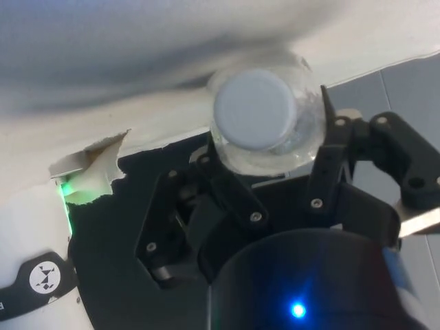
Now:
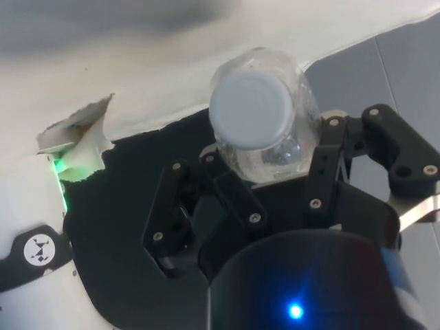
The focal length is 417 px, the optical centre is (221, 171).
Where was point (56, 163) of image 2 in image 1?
[63, 186]
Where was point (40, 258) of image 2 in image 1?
[46, 286]
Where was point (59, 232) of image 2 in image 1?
[64, 257]
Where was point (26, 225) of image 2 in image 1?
[32, 252]
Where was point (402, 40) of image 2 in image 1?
[404, 65]
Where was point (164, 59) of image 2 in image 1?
[185, 103]
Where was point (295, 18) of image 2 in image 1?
[315, 65]
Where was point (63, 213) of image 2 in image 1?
[68, 238]
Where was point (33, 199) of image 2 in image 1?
[40, 225]
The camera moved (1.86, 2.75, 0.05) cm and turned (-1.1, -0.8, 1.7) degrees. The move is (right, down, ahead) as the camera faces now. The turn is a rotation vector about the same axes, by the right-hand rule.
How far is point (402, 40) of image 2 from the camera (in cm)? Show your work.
Same point in image 1: (404, 65)
Lens distortion: small
Corrected for the turn = (404, 65) rotated by (1.1, 0.8, -1.7) degrees = (409, 50)
Parallax in y = 50 − 40 = 10 px
Pixels from centre = 50 − 171 = -121 px
Depth = (focal length × move down − pixels from centre × move ahead) ÷ parallax = (417 × 2.75 − (-121) × 0.05) ÷ 10 = (1146.75 − (-6.05)) ÷ 10 = 1152.8 ÷ 10 = 115.3 cm
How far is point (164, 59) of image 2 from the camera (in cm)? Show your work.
Same point in image 1: (185, 103)
Lens distortion: small
Corrected for the turn = (185, 103) rotated by (1.1, 0.8, -1.7) degrees = (189, 96)
Parallax in y = 96 − 59 = 37 px
Pixels from centre = 96 − 171 = -75 px
Depth = (focal length × move down − pixels from centre × move ahead) ÷ parallax = (417 × 2.75 − (-75) × 0.05) ÷ 37 = (1146.75 − (-3.75)) ÷ 37 = 1150.5 ÷ 37 = 31.1 cm
